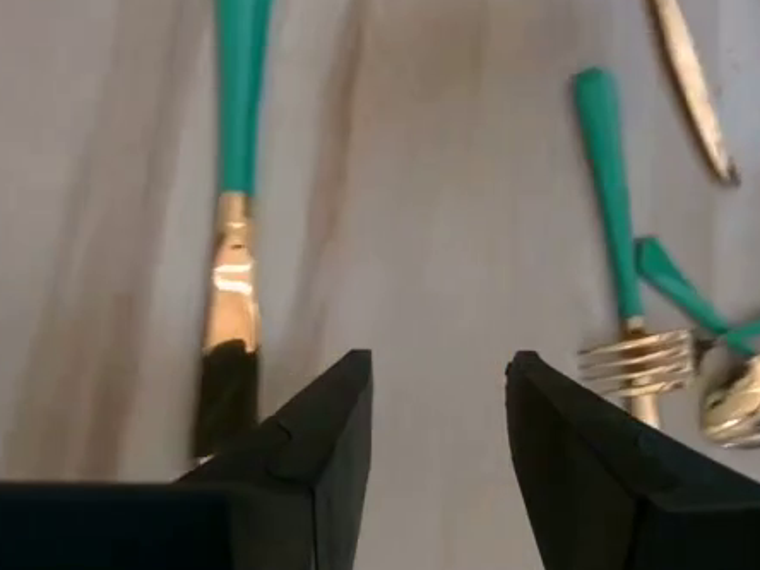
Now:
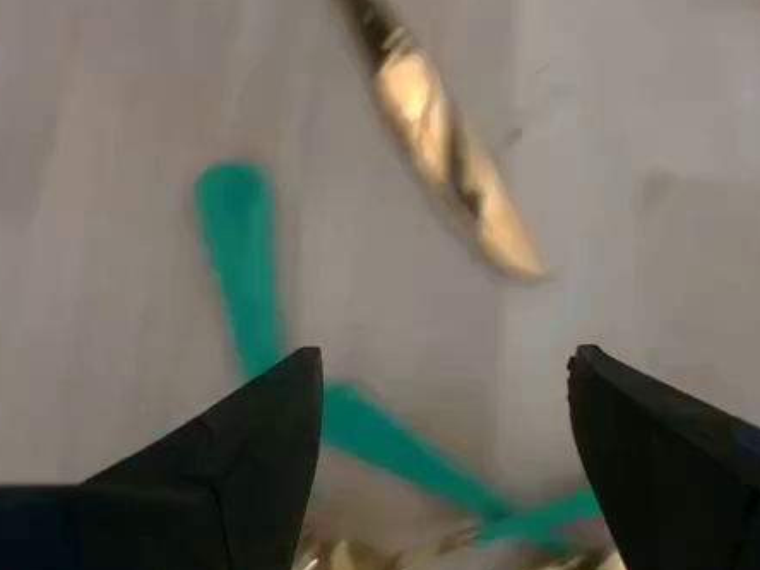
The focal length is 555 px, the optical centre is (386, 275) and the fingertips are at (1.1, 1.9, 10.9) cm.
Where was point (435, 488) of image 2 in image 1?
[691, 311]
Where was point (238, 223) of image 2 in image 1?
[598, 109]
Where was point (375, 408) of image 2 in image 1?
[666, 255]
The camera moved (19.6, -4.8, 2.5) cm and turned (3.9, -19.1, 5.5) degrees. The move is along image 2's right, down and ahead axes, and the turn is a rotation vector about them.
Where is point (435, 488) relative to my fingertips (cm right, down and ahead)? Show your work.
Same point in image 1: (691, 311)
Lens distortion: small
Corrected for the turn = (691, 311) rotated by (-3.9, 19.1, -5.5) degrees = (1008, 317)
Shift in x = 1008 - 435 = 573 px
Pixels from centre = 1008 - 386 = 622 px
Depth = (focal length × move right - pixels from centre × move ahead) / shift = (555 × 19.6 - 622 × 2.5) / 573 = (10878 - 1555) / 573 = 9323 / 573 = 16.3 cm
Right of the camera = (x - centre x) × depth / focal length = (435 - 386) × 16.3 / 555 = 1.4 cm
Down from the camera = (y - centre y) × depth / focal length = (488 - 275) × 16.3 / 555 = 6.3 cm
Offset = (right, down, depth) - fingertips = (1.4, 6.3, 16.3) - (1.1, 1.9, 10.9) = (0.3, 4.4, 5.4) cm
Is that point where the fingertips would close? no
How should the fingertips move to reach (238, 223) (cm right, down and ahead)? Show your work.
Same point in image 1: (598, 109)
Lens distortion: small
Corrected for the turn = (598, 109) rotated by (-3.9, 19.1, -5.5) degrees = (823, 87)
Shift in x = 823 - 238 = 585 px
Pixels from centre = 823 - 386 = 437 px
Depth = (focal length × move right - pixels from centre × move ahead) / shift = (555 × 19.6 - 437 × 2.5) / 585 = (10878 - 1092.5) / 585 = 9785.5 / 585 = 16.7 cm
Right of the camera = (x - centre x) × depth / focal length = (238 - 386) × 16.7 / 555 = -4.5 cm
Down from the camera = (y - centre y) × depth / focal length = (223 - 275) × 16.7 / 555 = -1.6 cm
Offset = (right, down, depth) - fingertips = (-4.5, -1.6, 16.7) - (1.1, 1.9, 10.9) = (-5.6, -3.5, 5.8) cm
Is that point where the fingertips would close? no
